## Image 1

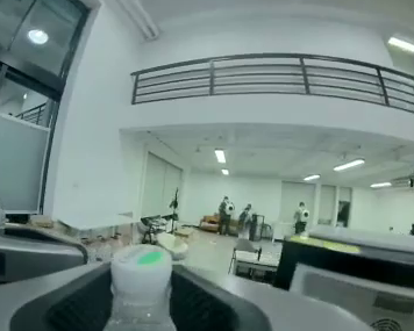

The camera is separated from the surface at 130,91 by 3.40 metres.
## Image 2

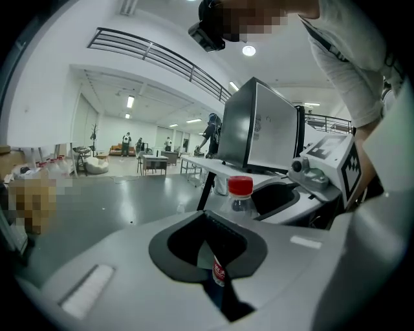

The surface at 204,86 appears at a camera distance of 3.08 metres.
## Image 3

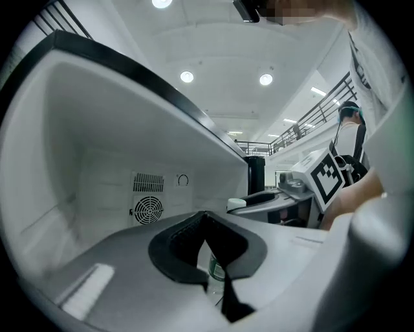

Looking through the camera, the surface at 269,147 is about 5.96 metres away.
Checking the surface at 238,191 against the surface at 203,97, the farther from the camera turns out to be the surface at 203,97.
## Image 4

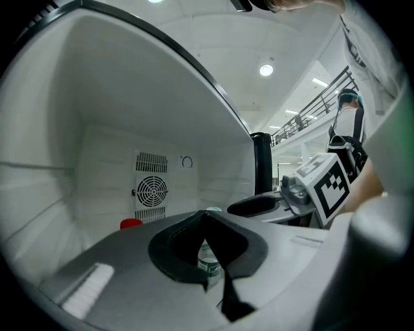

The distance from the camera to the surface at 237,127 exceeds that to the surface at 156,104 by 0.08 metres.
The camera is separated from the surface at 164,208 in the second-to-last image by 0.27 metres.
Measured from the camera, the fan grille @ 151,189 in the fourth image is 0.24 metres away.
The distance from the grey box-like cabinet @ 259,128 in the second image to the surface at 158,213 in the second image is 1.40 metres.
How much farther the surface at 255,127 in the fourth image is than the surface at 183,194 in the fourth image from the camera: 7.50 metres.
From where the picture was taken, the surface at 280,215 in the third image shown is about 0.11 metres away.
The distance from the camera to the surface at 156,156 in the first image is 5.06 metres.
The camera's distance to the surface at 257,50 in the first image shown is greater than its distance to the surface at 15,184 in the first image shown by 1.78 metres.
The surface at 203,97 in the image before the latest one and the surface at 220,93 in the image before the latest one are 1.04 metres apart.
